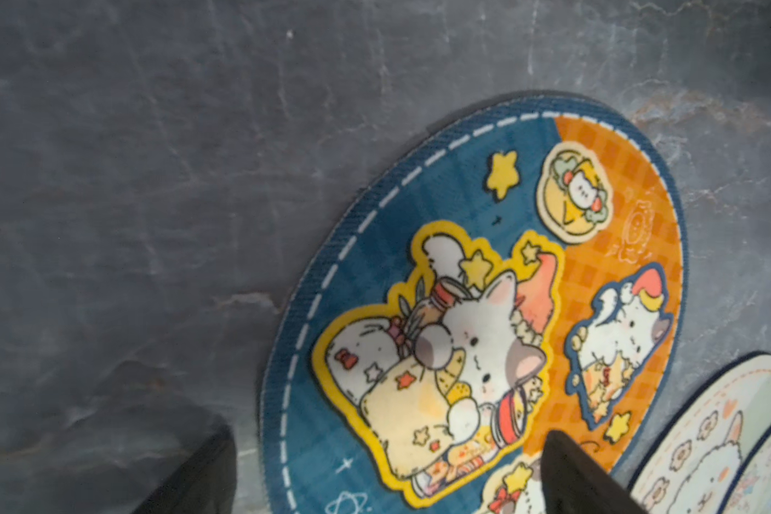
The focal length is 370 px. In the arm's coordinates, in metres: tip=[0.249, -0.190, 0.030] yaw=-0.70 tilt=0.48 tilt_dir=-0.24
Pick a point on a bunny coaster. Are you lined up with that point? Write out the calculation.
Bunny coaster: at (481, 322)
Spot straight below the gripper: (360, 427)
Gap right in the image ≈ 0.040 m
Gap up in the image ≈ 0.023 m
Image right, in the arm's axes = (cos(yaw), sin(yaw)) = (cos(-0.70), sin(-0.70)) = (0.765, -0.644)
Image up, in the arm's axes = (-sin(yaw), cos(yaw)) = (0.644, 0.765)
Move = gap right · image right + gap up · image up = 0.040 · (0.765, -0.644) + 0.023 · (0.644, 0.765) = (0.045, -0.008) m
Goal = tip + move = (0.249, -0.190) + (0.045, -0.008) = (0.294, -0.198) m
Length of the move = √(0.045² + (-0.008)²) = 0.046 m
Lined up (within 0.02 m)? 0.046 ≥ 0.02, so no
